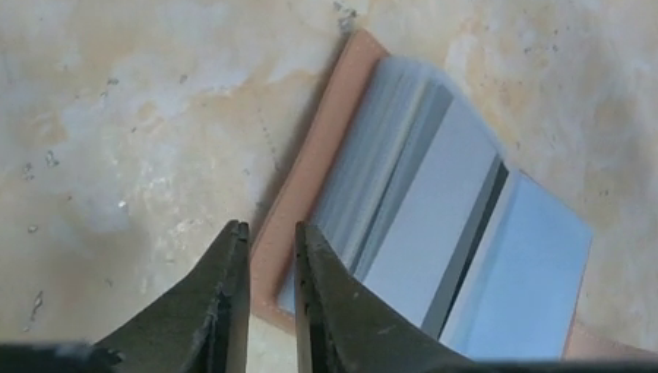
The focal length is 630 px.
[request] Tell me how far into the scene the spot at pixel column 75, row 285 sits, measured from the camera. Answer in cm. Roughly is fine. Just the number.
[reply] 17
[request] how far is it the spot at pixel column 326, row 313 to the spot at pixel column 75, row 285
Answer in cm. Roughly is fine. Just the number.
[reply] 10
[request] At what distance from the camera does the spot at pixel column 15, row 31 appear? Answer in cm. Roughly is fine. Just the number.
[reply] 16
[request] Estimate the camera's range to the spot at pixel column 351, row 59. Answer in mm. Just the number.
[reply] 219
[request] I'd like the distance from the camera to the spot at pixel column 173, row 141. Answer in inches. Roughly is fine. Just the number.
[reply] 7
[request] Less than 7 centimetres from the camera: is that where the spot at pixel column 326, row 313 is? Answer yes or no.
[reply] No
